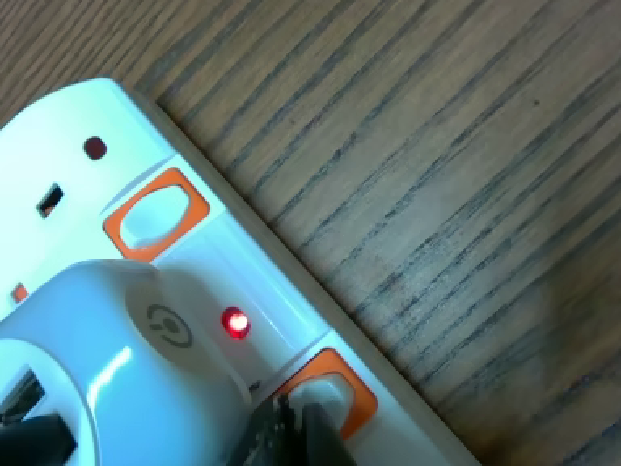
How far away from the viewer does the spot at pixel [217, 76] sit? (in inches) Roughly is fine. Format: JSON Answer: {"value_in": 6}
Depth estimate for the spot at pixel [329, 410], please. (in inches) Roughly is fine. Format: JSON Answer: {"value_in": 4}
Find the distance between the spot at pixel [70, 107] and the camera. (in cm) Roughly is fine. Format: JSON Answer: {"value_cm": 13}
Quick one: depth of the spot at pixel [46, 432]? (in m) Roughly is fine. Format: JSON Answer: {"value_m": 0.07}
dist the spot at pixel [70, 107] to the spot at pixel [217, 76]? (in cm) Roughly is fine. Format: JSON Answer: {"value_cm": 4}
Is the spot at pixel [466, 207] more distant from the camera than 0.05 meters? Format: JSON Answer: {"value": true}
